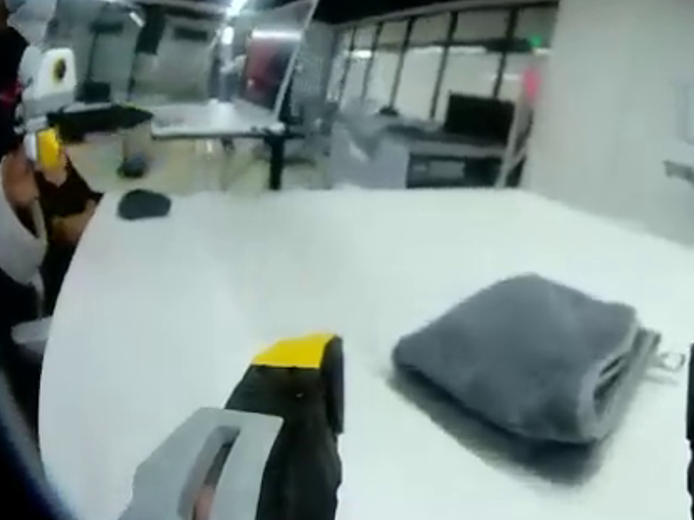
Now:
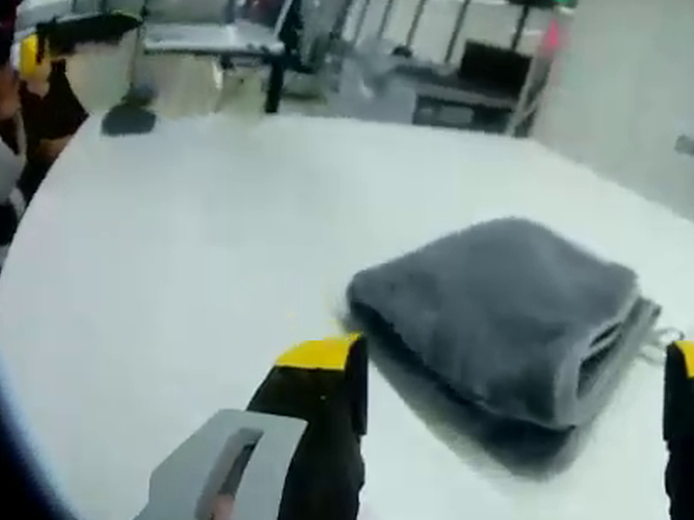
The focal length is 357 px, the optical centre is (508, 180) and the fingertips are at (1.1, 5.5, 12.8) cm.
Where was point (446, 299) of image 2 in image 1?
[477, 351]
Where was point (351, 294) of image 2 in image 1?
[395, 357]
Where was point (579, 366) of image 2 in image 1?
[592, 393]
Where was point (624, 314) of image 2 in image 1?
[627, 346]
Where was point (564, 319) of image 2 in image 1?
[577, 354]
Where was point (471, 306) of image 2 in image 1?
[498, 353]
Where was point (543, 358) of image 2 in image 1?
[564, 386]
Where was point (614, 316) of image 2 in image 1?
[618, 348]
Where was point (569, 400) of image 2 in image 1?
[589, 417]
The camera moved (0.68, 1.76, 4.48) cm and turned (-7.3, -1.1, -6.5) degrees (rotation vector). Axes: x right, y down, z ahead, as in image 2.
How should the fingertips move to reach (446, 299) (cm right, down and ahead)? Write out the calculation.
In image 1: (477, 351)
Lens distortion: too large to triangulate
Depth ≈ 19.1 cm
Right of the camera ≈ -3.5 cm
Down from the camera ≈ 6.7 cm
From the fingertips = (right, down, depth) - fingertips = (-3.5, 6.7, 19.1) - (1.1, 5.5, 12.8) = (-4.6, 1.2, 6.3) cm
Would the fingertips close on that exact spot? no
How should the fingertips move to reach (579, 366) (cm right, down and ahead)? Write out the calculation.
In image 1: (592, 393)
Lens distortion: too large to triangulate
Depth ≈ 14.9 cm
Right of the camera ≈ 3.3 cm
Down from the camera ≈ 8.7 cm
From the fingertips = (right, down, depth) - fingertips = (3.3, 8.7, 14.9) - (1.1, 5.5, 12.8) = (2.2, 3.2, 2.1) cm
Would the fingertips close on that exact spot? no
